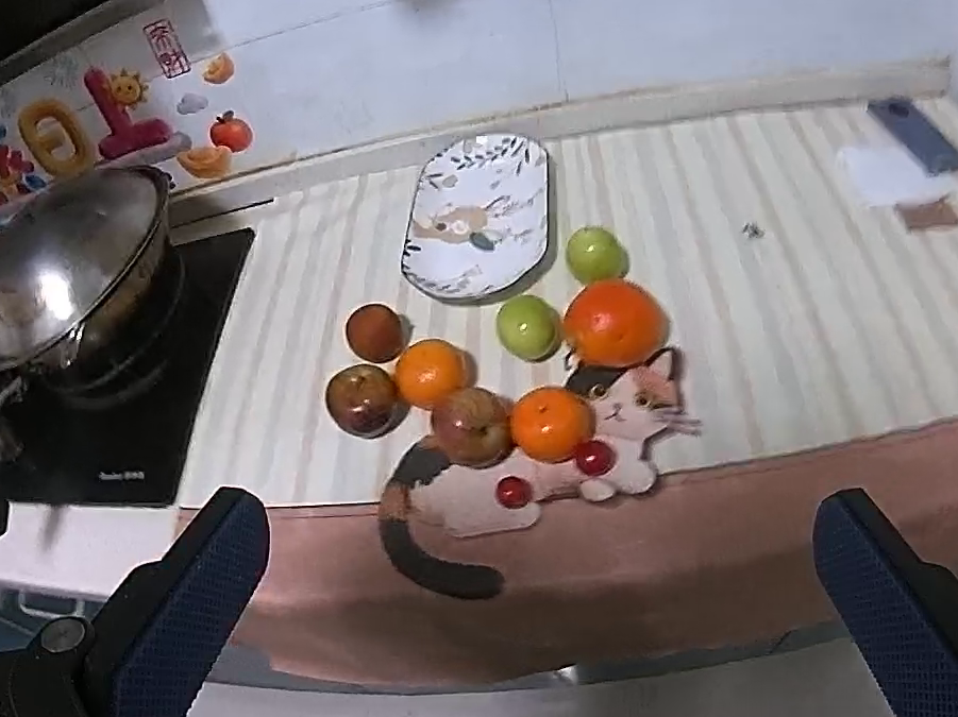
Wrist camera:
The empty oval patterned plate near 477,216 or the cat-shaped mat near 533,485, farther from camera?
The more distant is the empty oval patterned plate.
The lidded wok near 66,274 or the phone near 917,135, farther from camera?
The more distant is the phone.
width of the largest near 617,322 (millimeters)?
Best guess: 94 millimeters.
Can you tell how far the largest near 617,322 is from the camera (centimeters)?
It's about 55.4 centimeters away.
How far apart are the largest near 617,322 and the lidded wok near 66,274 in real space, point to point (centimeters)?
Best guess: 56.0 centimeters.
